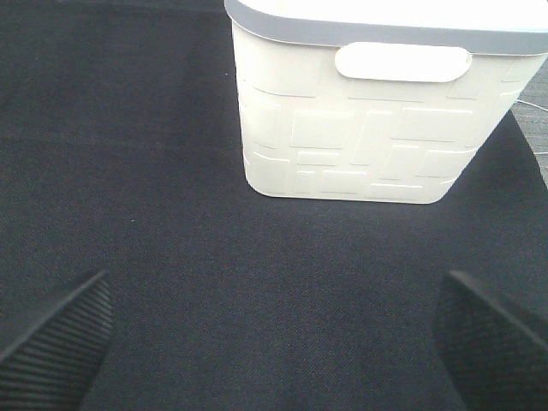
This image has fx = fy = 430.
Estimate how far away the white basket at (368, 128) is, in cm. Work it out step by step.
Actual size ~ 20.4 cm
Opposite edges: (239, 101), (514, 101)
Size in pixels = 514 - 239 = 275 px
Depth = focal length * actual size / size in pixels = 430 * 20.4 / 275 = 31.9 cm
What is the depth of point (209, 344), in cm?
32.8
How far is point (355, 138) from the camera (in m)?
0.348
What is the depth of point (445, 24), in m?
0.266
